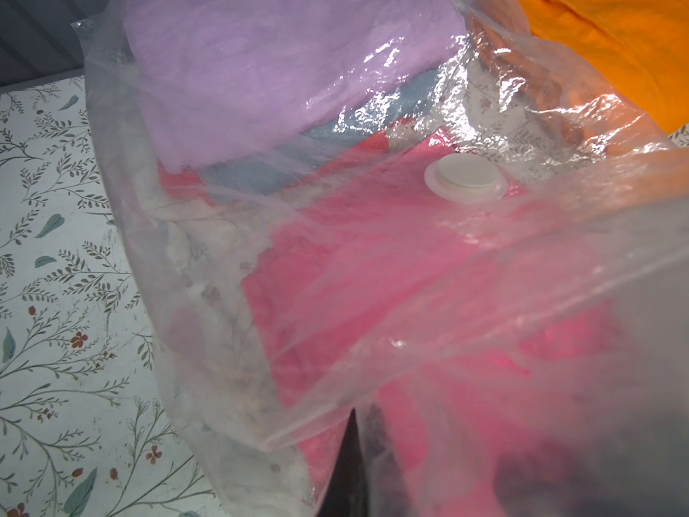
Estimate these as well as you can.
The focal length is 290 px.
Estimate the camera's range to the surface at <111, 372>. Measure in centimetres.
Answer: 27.0 centimetres
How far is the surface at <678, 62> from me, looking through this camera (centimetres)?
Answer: 23.9 centimetres
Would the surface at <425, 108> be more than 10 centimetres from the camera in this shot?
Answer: yes
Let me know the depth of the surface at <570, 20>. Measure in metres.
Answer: 0.261 metres
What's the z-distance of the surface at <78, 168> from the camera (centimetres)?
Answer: 35.6 centimetres
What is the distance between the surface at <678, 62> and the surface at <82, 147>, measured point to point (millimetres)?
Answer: 625 millimetres
